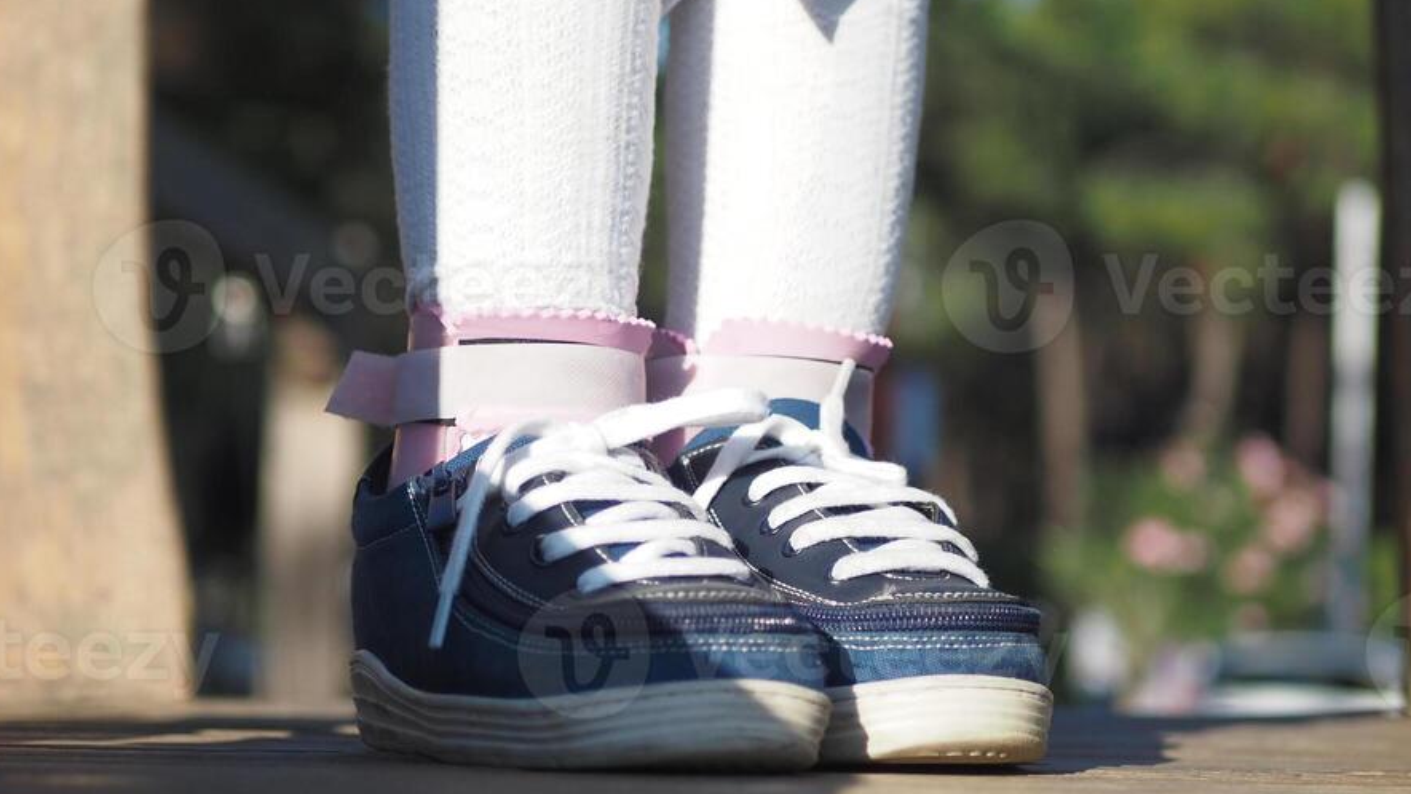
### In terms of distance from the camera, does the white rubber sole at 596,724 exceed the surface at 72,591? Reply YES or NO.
NO

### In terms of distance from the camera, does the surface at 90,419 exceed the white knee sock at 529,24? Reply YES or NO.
YES

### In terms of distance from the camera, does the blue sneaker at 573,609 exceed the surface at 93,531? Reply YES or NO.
NO

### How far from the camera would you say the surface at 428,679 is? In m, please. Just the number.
1.257

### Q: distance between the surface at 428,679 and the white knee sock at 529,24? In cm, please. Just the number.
24.2

